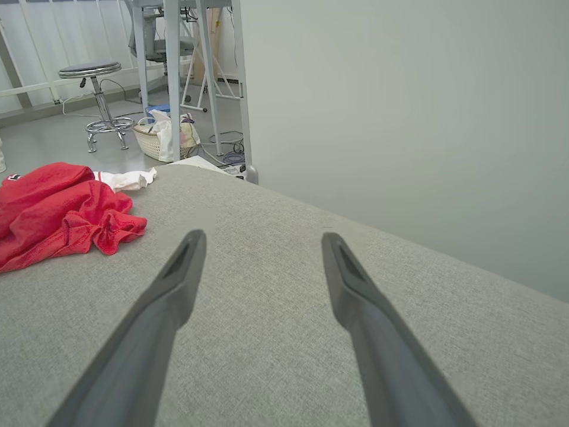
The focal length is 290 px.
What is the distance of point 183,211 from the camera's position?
387 millimetres

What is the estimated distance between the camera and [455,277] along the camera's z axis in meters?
0.300

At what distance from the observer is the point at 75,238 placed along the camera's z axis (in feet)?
1.007

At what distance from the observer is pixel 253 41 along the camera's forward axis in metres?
0.614

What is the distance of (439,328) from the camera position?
0.793 ft

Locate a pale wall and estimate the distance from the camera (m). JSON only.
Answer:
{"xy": [437, 118], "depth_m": 0.463}

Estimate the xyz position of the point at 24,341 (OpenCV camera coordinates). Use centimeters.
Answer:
(-22.5, 11.1, 22.3)

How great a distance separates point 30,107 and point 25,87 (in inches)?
6.62

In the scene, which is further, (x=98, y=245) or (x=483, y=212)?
(x=483, y=212)

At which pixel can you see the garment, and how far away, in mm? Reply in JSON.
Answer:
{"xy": [39, 219], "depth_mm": 293}

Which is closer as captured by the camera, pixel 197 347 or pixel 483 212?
pixel 197 347

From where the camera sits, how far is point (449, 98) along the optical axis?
1.443 ft

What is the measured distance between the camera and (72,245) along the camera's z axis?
0.305 m

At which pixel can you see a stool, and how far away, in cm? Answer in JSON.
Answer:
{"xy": [101, 94], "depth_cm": 156.9}

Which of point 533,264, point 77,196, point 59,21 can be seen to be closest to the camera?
point 77,196

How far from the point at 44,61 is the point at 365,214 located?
120.65 inches

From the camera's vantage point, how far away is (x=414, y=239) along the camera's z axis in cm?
57.6

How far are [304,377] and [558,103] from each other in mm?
433

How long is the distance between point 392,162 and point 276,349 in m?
0.424

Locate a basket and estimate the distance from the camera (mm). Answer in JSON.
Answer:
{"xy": [148, 143], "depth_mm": 1459}

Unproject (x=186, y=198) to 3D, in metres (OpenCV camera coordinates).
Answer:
(-0.146, -0.023, 0.423)
